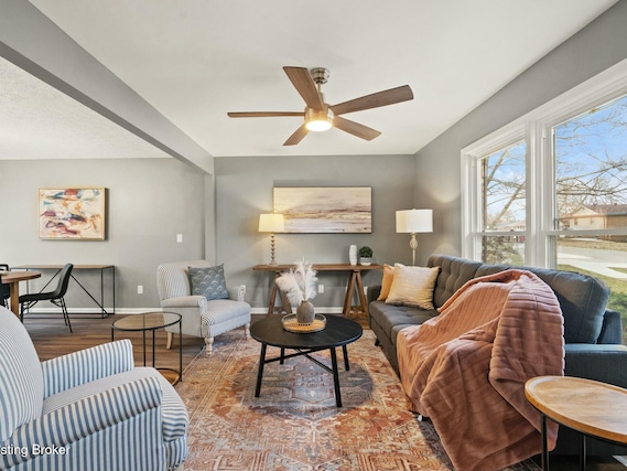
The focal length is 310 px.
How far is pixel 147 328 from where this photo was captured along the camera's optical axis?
213 centimetres

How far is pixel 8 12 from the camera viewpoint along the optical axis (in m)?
1.34

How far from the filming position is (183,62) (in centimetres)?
204

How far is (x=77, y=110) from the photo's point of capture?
2803 mm

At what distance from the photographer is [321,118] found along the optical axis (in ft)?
6.96

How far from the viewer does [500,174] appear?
2.88m

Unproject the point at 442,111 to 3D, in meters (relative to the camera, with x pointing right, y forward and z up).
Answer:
(1.24, 3.04, 1.20)

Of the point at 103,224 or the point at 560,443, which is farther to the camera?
the point at 103,224

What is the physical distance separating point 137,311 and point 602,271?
5.13 meters

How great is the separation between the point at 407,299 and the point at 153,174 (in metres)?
3.92

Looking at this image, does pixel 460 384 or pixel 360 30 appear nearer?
pixel 460 384

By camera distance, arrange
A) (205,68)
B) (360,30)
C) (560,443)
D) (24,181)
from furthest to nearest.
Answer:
(24,181), (205,68), (360,30), (560,443)

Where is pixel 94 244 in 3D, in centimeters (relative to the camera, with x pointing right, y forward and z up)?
(-330, 442, -13)

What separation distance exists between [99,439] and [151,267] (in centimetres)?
383

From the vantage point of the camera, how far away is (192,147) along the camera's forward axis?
3.63 meters

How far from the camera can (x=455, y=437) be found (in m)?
1.50

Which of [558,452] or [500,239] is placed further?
[500,239]

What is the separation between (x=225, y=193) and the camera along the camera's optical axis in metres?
4.46

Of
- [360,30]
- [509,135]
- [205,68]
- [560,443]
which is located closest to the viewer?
[560,443]

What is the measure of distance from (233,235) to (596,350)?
3.93 m

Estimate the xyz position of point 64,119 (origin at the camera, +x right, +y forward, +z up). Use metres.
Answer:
(-2.56, 3.00, 1.19)

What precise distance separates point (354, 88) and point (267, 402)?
2.43 meters

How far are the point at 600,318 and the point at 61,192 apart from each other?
235 inches
